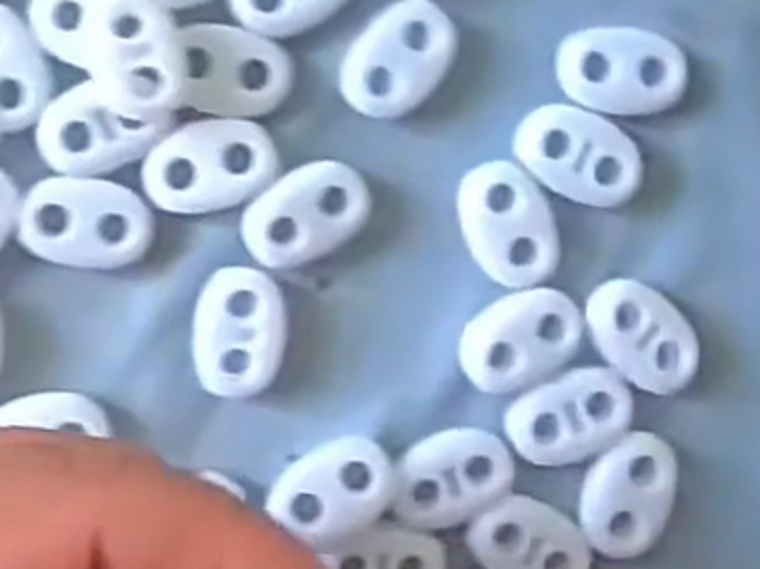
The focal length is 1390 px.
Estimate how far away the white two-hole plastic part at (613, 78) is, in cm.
24.2
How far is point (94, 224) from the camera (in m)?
0.23
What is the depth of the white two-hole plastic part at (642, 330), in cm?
24.4
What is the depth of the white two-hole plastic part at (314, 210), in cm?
23.8
